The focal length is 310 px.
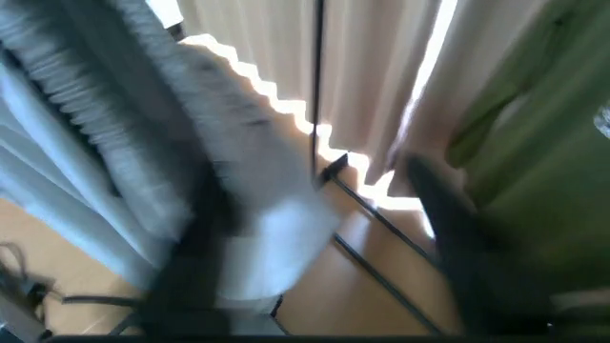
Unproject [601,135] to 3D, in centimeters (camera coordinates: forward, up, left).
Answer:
(32.7, 4.0, -32.8)

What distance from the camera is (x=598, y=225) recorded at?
0.319 meters

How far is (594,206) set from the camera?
0.326 meters

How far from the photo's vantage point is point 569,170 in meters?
0.361

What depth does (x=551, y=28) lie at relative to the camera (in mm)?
425

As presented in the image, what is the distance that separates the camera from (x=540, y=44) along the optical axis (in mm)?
446

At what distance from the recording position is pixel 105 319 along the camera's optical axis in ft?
2.819

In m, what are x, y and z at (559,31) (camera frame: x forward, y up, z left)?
(0.417, 0.195, -0.358)

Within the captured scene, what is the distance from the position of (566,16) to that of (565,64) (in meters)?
0.064

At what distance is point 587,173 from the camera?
338 millimetres

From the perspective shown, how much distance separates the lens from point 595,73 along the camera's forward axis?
0.354 m

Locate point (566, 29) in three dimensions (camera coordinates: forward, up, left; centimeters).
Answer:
(40.7, 19.4, -36.0)

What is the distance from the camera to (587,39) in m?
0.373
